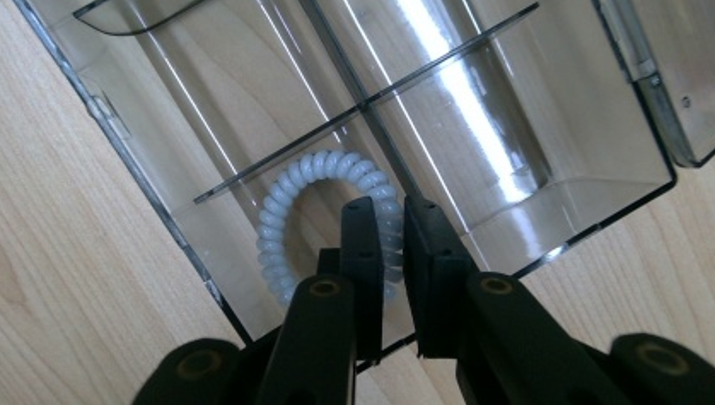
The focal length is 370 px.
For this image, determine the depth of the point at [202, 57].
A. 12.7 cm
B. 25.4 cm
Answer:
A. 12.7 cm
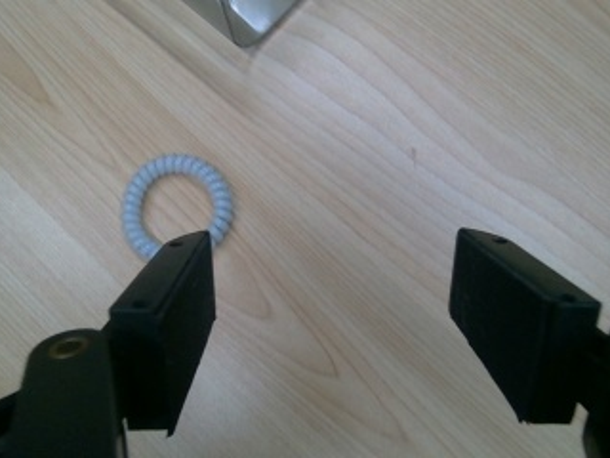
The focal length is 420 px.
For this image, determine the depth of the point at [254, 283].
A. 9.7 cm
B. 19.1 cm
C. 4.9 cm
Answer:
B. 19.1 cm
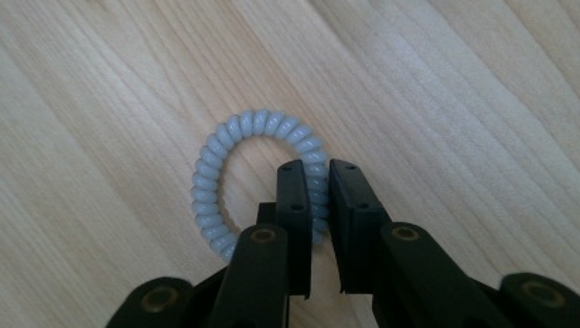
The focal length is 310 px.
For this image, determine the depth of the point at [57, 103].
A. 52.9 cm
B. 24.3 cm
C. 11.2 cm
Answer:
C. 11.2 cm
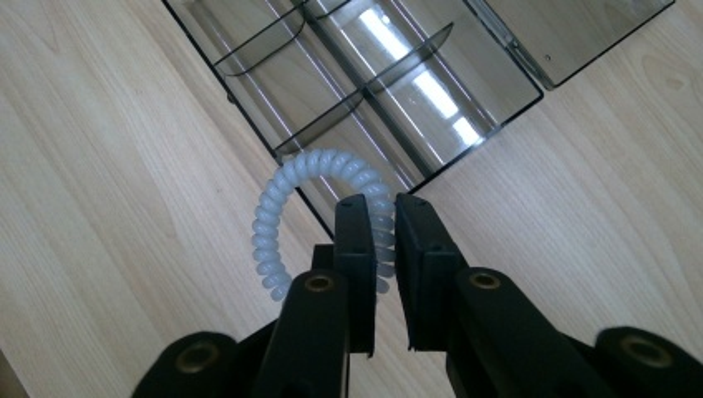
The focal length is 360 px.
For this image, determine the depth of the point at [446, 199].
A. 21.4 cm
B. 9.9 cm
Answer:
A. 21.4 cm
